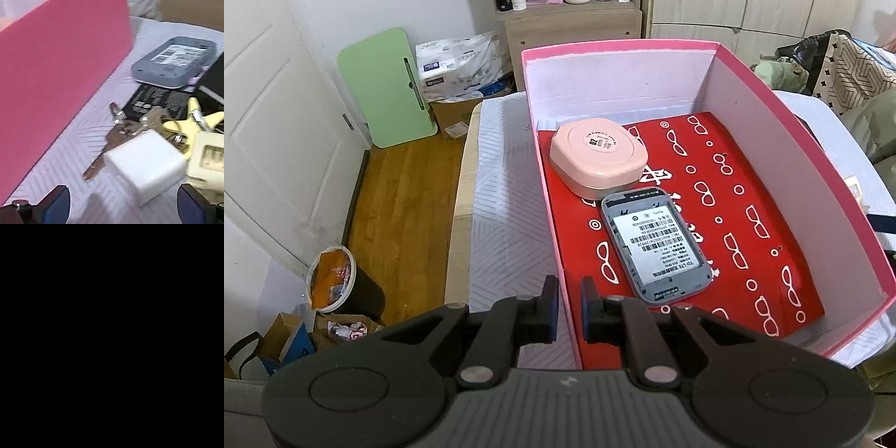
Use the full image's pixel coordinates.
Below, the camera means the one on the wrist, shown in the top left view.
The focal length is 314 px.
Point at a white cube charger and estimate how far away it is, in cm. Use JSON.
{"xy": [146, 165], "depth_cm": 19.2}
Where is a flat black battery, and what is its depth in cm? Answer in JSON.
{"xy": [157, 98], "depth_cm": 27.4}
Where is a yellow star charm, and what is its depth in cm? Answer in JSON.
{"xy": [196, 121], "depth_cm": 22.7}
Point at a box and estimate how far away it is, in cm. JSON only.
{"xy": [6, 117], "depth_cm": 19.8}
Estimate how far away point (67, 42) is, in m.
0.239
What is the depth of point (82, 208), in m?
0.199
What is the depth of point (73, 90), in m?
0.263
